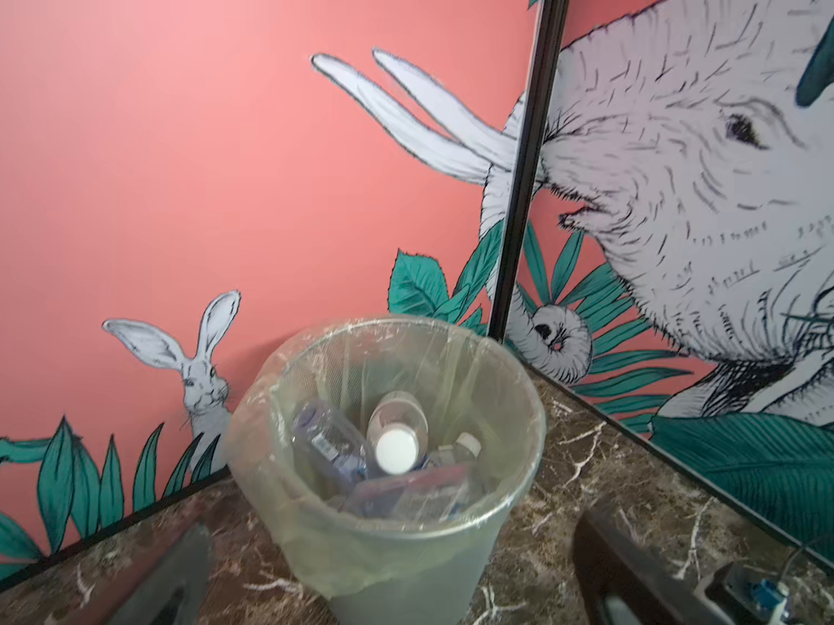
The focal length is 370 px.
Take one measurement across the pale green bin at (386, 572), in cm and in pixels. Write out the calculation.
Real size ≈ 28.3 cm
Edges: (311, 589), (446, 322)
Size in the image = √((446 - 311)² + (589 - 322)²) = 299 px
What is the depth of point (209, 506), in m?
0.573
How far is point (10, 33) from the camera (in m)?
0.332
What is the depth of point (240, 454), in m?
0.314
